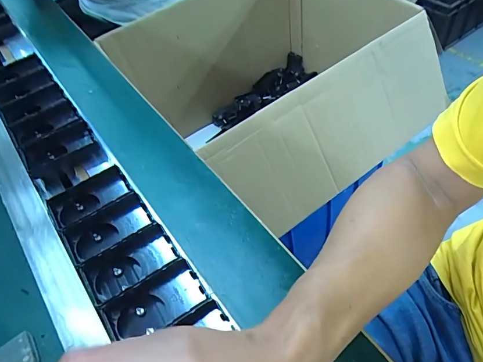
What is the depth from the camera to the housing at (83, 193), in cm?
32.7
